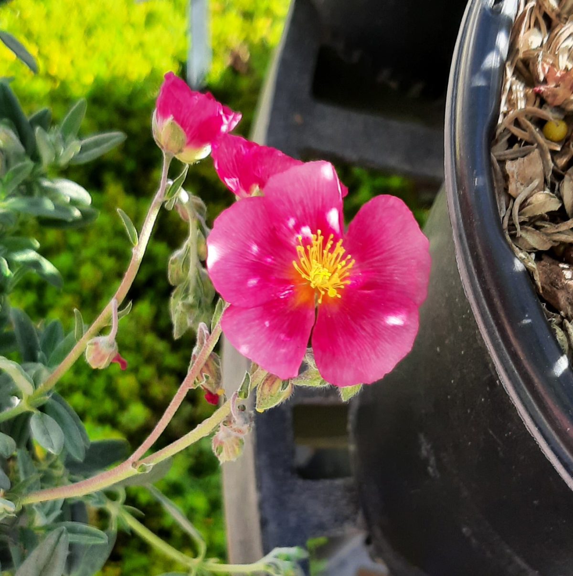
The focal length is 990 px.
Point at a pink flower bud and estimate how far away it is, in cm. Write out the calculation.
Position in the image: (189, 120)
Endpoints: (159, 95), (214, 142)
Span in the image = √((214 - 159)² + (142 - 95)²) = 72 px
Physical span ≈ 1.1 cm
Depth = focal length × physical span / span in the image = 990 × 1.1 / 72 = 15.1 cm
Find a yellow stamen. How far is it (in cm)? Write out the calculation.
Position in the image: (323, 265)
Endpoints: (301, 236), (339, 297)
Span in the image = √((339 - 301)² + (297 - 236)²) = 72 px
Physical span ≈ 1.0 cm
Depth = focal length × physical span / span in the image = 990 × 1.0 / 72 = 13.8 cm
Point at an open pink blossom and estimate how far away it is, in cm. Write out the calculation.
Position in the image: (319, 277)
Endpoints: (217, 219), (416, 333)
Span in the image = √((416 - 217)² + (333 - 219)²) = 229 px
Physical span ≈ 3.1 cm
Depth = focal length × physical span / span in the image = 990 × 3.1 / 229 = 13.4 cm
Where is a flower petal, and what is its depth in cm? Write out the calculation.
Position in the image: (249, 256)
Endpoints: (234, 204), (262, 303)
Span in the image = √((262 - 234)² + (303 - 204)²) = 103 px
Physical span ≈ 1.4 cm
Depth = focal length × physical span / span in the image = 990 × 1.4 / 103 = 13.5 cm
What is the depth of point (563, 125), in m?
0.152
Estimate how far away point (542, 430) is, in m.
0.131
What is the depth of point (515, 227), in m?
0.142
